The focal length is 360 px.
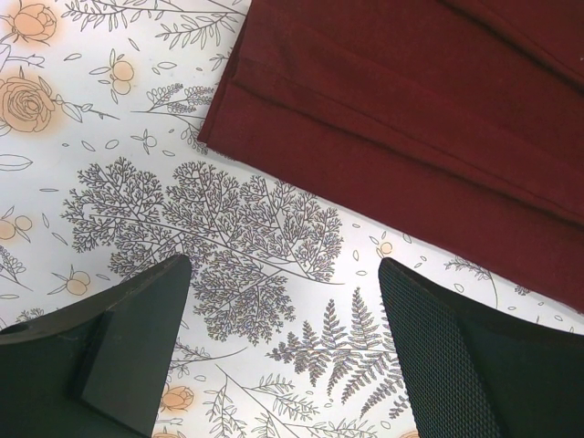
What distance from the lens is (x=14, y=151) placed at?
182 millimetres

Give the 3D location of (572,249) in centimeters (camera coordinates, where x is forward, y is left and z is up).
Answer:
(22.7, -18.5, -1.7)

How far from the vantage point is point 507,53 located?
0.20 m

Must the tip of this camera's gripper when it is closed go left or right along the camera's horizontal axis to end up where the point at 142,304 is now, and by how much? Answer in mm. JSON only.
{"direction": "left", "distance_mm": 40}

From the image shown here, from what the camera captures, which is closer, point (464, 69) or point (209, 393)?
point (464, 69)

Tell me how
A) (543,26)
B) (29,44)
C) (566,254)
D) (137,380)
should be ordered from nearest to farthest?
(137,380), (29,44), (543,26), (566,254)

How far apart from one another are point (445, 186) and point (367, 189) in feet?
0.16

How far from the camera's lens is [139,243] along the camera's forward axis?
200 mm

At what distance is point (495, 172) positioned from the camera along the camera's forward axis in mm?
211

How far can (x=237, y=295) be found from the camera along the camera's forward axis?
0.700 feet

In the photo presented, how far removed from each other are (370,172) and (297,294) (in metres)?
0.08

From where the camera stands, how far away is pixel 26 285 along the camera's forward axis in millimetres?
197

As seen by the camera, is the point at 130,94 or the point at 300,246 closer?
the point at 130,94

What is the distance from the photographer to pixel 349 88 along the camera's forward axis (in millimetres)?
191

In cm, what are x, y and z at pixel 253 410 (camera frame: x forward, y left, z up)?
(23.2, 2.1, -12.2)

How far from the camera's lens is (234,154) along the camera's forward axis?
189mm

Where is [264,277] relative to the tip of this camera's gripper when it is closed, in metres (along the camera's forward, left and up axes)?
(0.063, 0.011, -0.015)

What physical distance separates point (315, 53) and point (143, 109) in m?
0.09

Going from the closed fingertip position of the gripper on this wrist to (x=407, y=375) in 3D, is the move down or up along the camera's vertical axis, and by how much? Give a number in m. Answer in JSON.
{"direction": "down", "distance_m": 0.031}

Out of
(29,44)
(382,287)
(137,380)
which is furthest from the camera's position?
(29,44)

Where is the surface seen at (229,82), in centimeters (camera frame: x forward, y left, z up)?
(18.2, 2.8, 7.1)

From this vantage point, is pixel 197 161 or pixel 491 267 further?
pixel 491 267

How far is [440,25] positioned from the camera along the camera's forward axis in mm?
191

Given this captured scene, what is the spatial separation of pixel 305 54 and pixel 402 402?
0.23 metres

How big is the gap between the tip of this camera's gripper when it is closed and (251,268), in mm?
65

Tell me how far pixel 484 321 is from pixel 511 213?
169mm

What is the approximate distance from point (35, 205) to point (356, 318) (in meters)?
0.20
